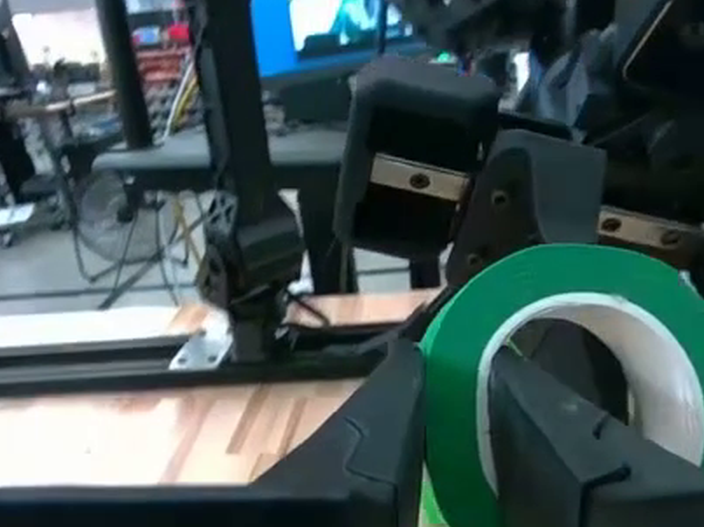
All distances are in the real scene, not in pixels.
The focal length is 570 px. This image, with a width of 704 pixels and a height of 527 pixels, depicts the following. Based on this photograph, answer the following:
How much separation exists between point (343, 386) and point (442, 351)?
443 millimetres

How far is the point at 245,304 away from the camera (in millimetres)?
520

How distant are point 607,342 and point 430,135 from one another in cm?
8.0

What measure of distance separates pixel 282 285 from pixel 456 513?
445 millimetres

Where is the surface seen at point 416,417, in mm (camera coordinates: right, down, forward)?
(9, 22, 78)

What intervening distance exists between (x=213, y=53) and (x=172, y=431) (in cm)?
31.0

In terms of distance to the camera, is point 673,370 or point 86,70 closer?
point 673,370

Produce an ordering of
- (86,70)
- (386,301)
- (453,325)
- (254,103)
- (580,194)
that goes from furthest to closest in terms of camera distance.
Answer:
(86,70), (386,301), (254,103), (580,194), (453,325)

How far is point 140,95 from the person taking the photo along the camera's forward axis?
0.923 metres

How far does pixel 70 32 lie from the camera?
3.813 m

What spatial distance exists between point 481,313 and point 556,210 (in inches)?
2.04

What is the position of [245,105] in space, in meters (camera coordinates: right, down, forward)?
(-0.081, -0.122, 0.449)

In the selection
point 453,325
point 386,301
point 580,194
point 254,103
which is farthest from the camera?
point 386,301

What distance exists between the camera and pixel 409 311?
64.7 cm

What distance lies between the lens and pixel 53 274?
2.991 m

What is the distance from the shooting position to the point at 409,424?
7.4 cm

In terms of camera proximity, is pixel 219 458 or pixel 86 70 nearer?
pixel 219 458

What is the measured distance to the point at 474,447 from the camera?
0.094m

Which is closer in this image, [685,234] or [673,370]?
[673,370]

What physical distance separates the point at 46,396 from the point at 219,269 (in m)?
0.232

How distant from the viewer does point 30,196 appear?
370.3cm

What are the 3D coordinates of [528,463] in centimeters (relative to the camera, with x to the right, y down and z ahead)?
(2.4, 2.7, 7.5)

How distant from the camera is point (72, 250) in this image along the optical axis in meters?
3.317
